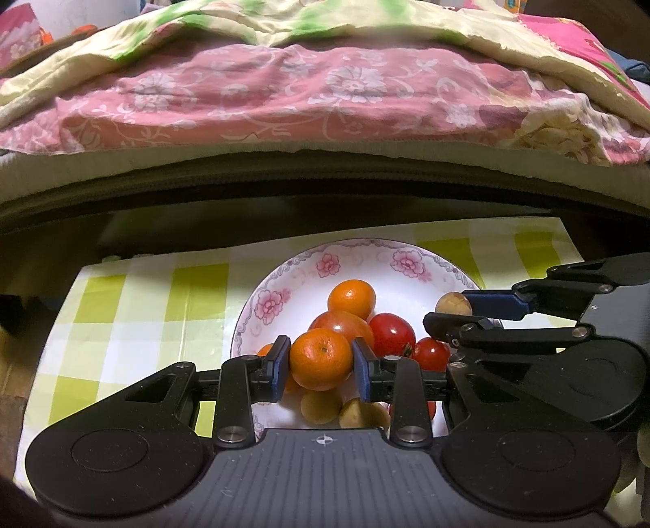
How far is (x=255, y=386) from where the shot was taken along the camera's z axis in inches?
4.02

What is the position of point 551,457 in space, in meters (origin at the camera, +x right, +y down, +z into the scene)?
(0.047, 0.038, 0.041)

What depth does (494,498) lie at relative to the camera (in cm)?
3.6

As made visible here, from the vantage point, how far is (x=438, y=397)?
0.304 ft

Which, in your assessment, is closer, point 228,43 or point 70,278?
point 228,43

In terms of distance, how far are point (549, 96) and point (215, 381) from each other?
0.334 meters

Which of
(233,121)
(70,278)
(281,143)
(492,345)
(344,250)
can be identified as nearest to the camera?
(492,345)

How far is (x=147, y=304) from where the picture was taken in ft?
0.762

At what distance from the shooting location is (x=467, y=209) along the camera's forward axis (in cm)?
25.3

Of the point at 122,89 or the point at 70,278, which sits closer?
the point at 122,89

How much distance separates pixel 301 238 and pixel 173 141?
0.136m

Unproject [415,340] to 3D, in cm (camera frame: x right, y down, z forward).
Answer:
(5.8, 4.2, 18.6)

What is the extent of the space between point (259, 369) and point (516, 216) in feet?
0.908

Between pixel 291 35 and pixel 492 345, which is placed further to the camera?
pixel 291 35

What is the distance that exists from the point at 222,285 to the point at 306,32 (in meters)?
0.225

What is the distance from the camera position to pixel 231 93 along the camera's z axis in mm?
179

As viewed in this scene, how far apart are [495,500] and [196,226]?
0.921 ft

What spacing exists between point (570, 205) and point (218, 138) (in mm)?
347

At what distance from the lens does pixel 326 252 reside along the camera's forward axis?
0.754 ft

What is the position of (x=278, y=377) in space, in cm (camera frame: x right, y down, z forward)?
(-1.7, 3.8, 10.7)

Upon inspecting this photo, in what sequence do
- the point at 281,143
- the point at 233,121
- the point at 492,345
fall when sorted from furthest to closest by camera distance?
the point at 281,143, the point at 233,121, the point at 492,345

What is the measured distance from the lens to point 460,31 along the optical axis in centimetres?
18.3

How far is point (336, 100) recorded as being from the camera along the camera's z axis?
0.568ft
